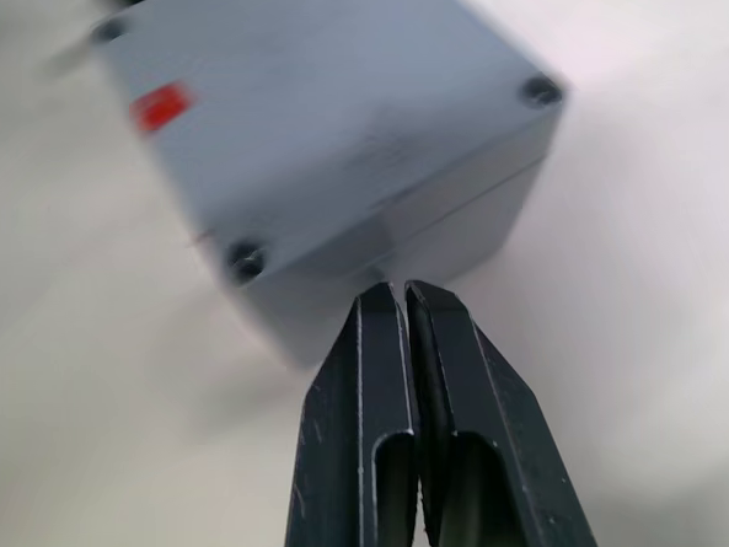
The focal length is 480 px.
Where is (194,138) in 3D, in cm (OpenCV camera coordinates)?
(-3.2, -2.5, 8.9)

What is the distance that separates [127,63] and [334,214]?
58 mm

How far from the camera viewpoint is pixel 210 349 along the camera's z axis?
0.124 m

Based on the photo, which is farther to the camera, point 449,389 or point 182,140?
point 182,140

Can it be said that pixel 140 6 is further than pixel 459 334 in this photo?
Yes

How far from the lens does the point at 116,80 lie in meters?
0.096

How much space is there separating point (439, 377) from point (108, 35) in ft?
0.327

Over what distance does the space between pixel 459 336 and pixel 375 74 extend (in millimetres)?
52

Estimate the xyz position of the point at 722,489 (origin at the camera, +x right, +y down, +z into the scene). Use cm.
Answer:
(8.0, 4.9, 10.8)

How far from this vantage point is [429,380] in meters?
0.073

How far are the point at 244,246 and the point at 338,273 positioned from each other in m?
0.018

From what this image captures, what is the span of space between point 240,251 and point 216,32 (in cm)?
5.3

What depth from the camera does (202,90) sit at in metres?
0.094

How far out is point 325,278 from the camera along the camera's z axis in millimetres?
88

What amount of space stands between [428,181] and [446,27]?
37 millimetres

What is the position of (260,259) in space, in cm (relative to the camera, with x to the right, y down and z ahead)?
(-1.7, -0.2, 7.8)

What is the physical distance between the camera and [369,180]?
0.270 ft

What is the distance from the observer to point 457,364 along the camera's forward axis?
0.072 m

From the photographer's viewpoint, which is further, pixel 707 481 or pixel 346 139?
pixel 707 481

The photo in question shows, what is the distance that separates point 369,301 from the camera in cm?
9.2

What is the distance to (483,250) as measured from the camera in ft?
0.400
